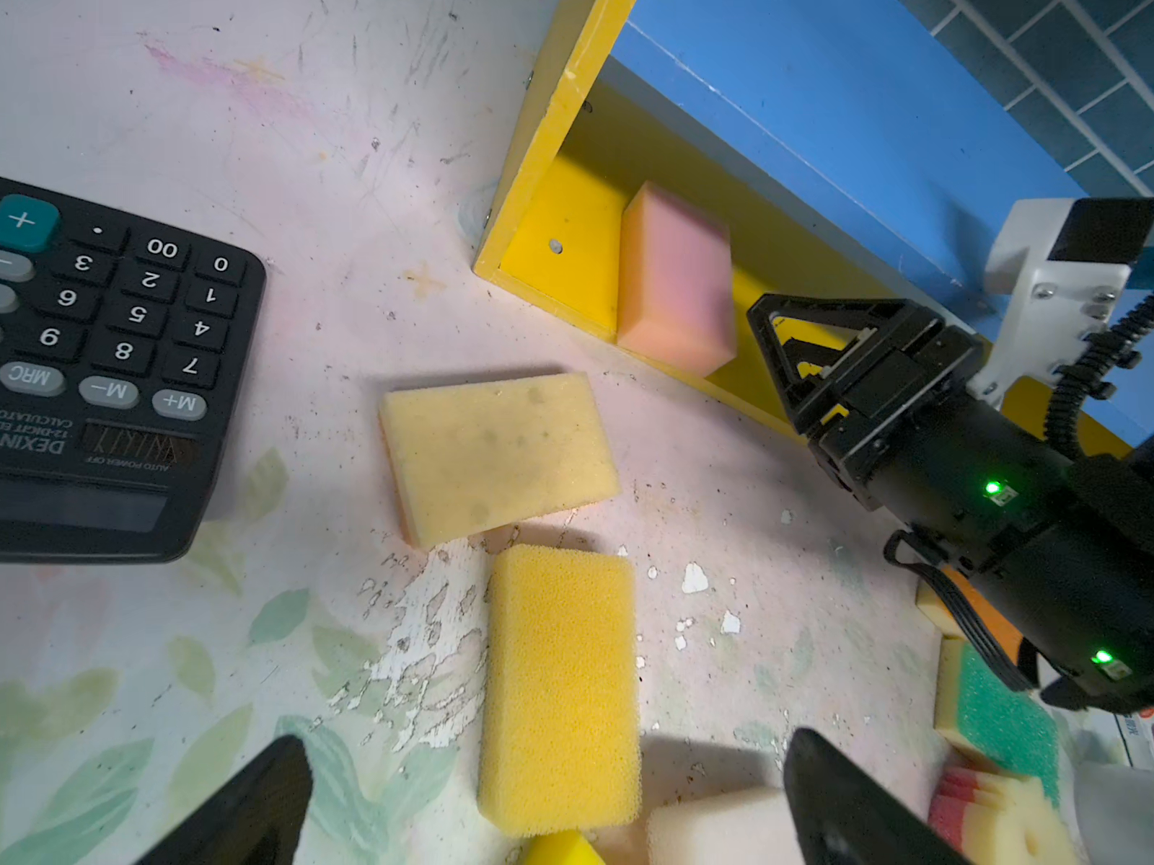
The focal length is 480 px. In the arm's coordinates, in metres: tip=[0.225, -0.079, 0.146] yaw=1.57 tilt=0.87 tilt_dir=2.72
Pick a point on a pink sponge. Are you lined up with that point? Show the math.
Pink sponge: pixel (673, 277)
Spot straight below the gripper: (395, 689)
Offset right in the image ≈ 0.138 m
Offset up in the image ≈ 0.215 m
Image right, in the arm's axes = (cos(yaw), sin(yaw)) = (cos(1.57), sin(1.57)) = (0.001, 1.000)
Image up, in the arm's axes = (-sin(yaw), cos(yaw)) = (-1.000, 0.001)
Move = offset right × image right + offset up × image up = 0.138 × (0.001, 1.000) + 0.215 × (-1.000, 0.001) = (-0.215, 0.138) m
Goal = tip + move = (0.225, -0.079) + (-0.215, 0.138) = (0.010, 0.059) m
Length of the move = √((-0.215)² + 0.138²) = 0.255 m
Lined up (within 0.02 m)? 0.255 ≥ 0.02, so no
